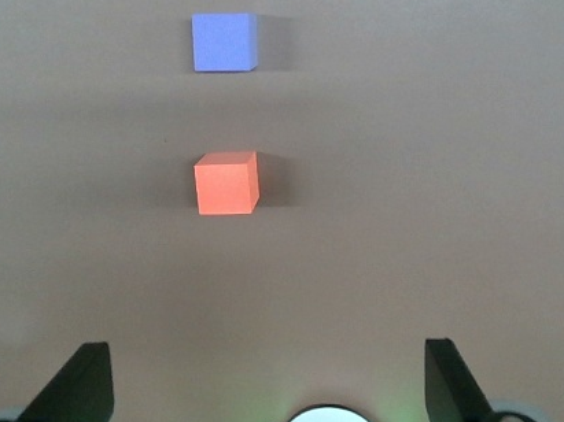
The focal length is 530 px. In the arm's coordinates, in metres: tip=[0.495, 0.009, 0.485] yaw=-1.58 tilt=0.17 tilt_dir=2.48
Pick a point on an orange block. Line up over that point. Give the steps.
Orange block: at (225, 174)
Spot straight below the gripper: (332, 105)
Error right in the picture ≈ -0.117 m
Error up in the picture ≈ -0.070 m
Picture right, in the arm's axes = (cos(yaw), sin(yaw)) = (cos(-1.58), sin(-1.58)) = (-0.009, -1.000)
Picture up, in the arm's axes = (-sin(yaw), cos(yaw)) = (1.000, -0.009)
Move = error right · picture right + error up · picture up = -0.117 · (-0.009, -1.000) + (-0.070) · (1.000, -0.009) = (-0.069, 0.118) m
Goal = tip + move = (0.495, 0.009) + (-0.069, 0.118) = (0.426, 0.127) m
Distance to move = √((-0.069)² + 0.118²) = 0.137 m
Lined up before moving (within 0.02 m)? 0.137 ≥ 0.02, so no
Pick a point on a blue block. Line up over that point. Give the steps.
Blue block: at (225, 37)
Spot straight below the gripper: (332, 105)
Error right in the picture ≈ -0.111 m
Error up in the picture ≈ 0.082 m
Picture right, in the arm's axes = (cos(yaw), sin(yaw)) = (cos(-1.58), sin(-1.58)) = (-0.009, -1.000)
Picture up, in the arm's axes = (-sin(yaw), cos(yaw)) = (1.000, -0.009)
Move = error right · picture right + error up · picture up = -0.111 · (-0.009, -1.000) + 0.082 · (1.000, -0.009) = (0.083, 0.110) m
Goal = tip + move = (0.495, 0.009) + (0.083, 0.110) = (0.578, 0.119) m
Distance to move = √(0.083² + 0.110²) = 0.138 m
Lined up before moving (within 0.02 m)? 0.138 ≥ 0.02, so no
